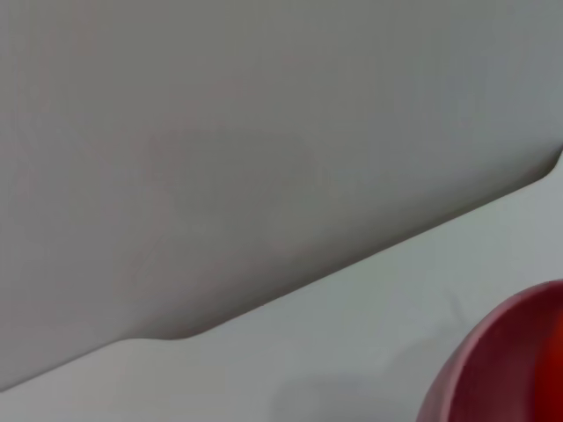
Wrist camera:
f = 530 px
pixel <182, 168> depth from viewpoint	30.3 cm.
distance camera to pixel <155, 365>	36.8 cm.
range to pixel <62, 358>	37.4 cm.
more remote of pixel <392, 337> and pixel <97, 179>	Pixel <392, 337>.
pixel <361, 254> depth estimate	43.9 cm.
